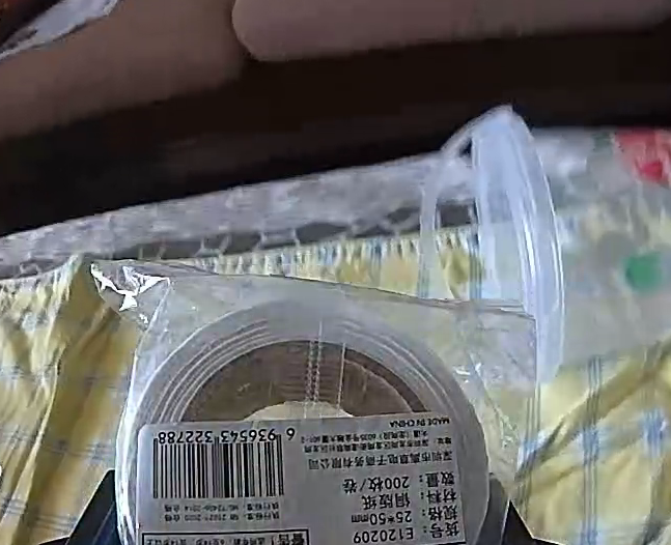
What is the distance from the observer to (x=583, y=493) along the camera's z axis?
24.4cm

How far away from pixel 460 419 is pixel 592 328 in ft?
0.48

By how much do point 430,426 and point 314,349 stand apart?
0.083 feet

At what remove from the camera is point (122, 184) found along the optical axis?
113.5cm

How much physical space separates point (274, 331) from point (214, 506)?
0.03 metres

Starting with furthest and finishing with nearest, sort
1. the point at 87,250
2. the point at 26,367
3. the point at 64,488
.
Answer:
the point at 87,250
the point at 26,367
the point at 64,488

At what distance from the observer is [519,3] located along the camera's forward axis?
76.2 centimetres

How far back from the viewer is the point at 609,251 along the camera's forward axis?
218 mm

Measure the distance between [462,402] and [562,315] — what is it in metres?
0.13

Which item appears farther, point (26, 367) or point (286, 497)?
point (26, 367)

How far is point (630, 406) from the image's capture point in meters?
0.26

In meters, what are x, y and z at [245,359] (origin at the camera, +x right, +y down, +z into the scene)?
(-0.016, 0.015, 0.111)

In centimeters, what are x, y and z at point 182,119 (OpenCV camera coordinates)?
(-24.8, -25.3, 100.9)

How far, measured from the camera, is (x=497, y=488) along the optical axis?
0.10 metres

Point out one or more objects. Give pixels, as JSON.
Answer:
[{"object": "clear plastic tub", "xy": [604, 264]}]

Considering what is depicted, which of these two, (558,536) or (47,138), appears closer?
(558,536)

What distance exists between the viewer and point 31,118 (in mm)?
1048

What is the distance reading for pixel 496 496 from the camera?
100mm
